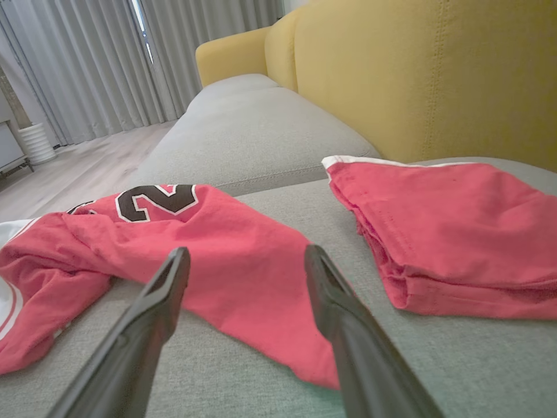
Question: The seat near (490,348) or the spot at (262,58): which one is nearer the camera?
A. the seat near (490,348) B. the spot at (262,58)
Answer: A.

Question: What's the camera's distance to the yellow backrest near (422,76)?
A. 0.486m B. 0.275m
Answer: A.

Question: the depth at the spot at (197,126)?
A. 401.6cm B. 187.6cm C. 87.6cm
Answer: C.

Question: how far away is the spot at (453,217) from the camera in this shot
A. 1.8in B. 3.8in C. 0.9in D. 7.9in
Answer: D.

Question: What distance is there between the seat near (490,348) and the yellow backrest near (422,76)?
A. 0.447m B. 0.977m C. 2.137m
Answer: A.

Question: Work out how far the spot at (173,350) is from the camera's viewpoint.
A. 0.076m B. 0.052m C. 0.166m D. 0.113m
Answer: C.

